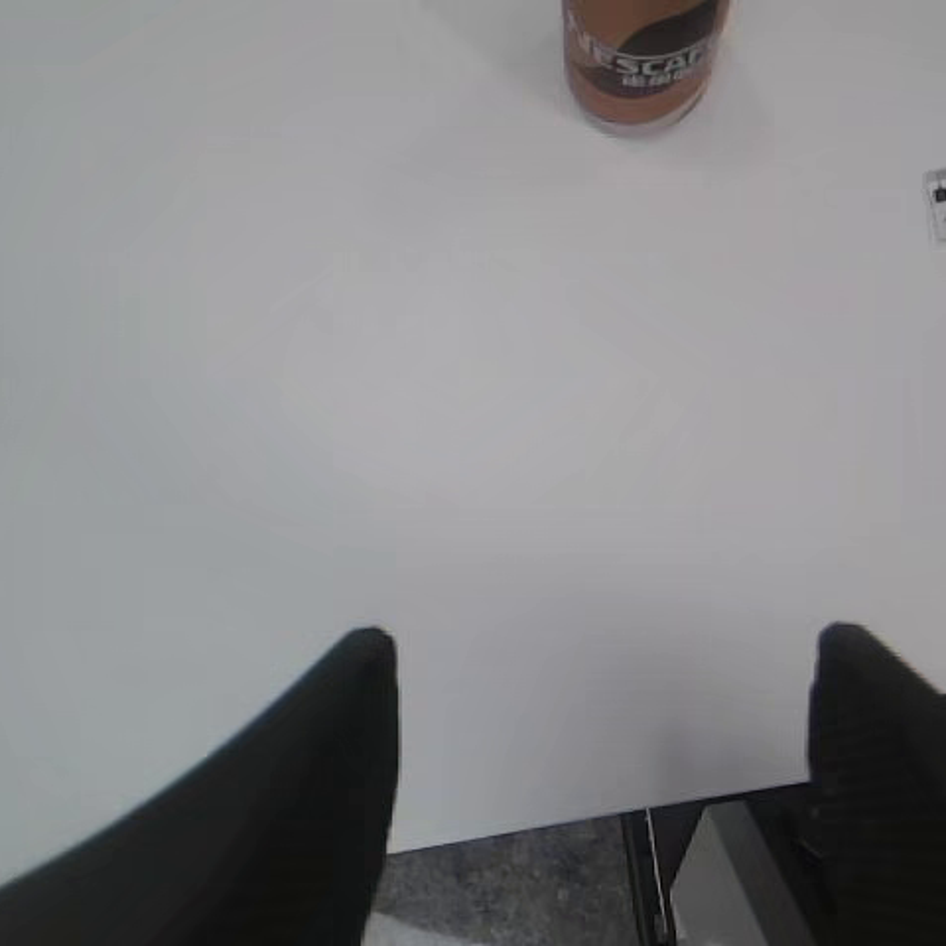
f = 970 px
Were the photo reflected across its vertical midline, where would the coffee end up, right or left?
Left.

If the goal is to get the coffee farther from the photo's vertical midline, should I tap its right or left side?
Left.

